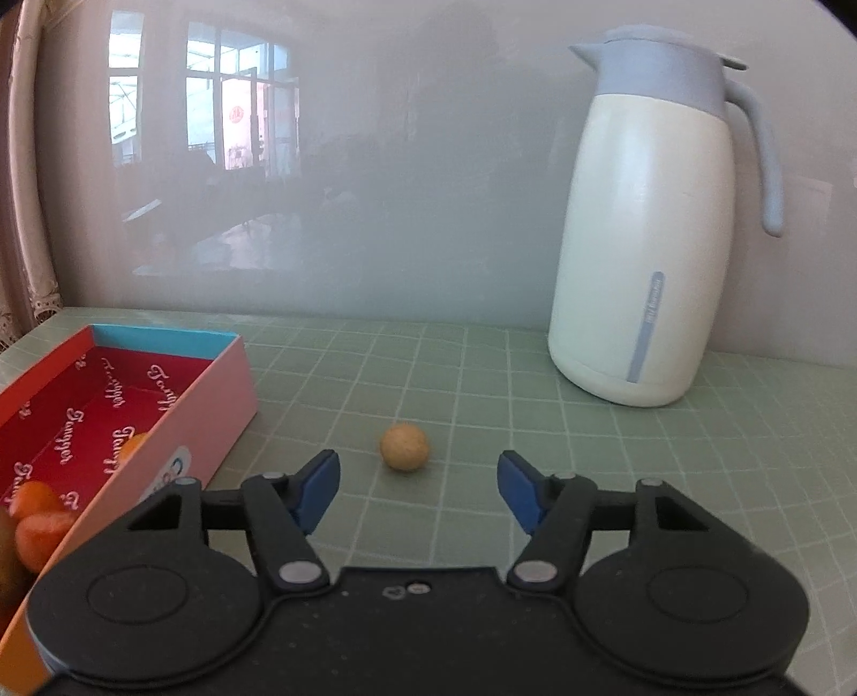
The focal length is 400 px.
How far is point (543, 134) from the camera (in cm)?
29.3
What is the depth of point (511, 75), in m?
0.27
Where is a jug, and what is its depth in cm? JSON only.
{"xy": [649, 218], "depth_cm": 19.8}
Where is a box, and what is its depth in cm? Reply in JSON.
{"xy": [111, 383], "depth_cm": 26.7}
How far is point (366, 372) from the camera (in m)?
0.30
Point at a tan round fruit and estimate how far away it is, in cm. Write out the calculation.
Pixel: (403, 443)
Endpoints: (380, 447), (429, 447)
Size in the image = 429 − 380 = 49 px
Real size ≈ 2.6 cm
Depth = focal length × real size / size in the image = 400 × 2.6 / 49 = 21.2 cm
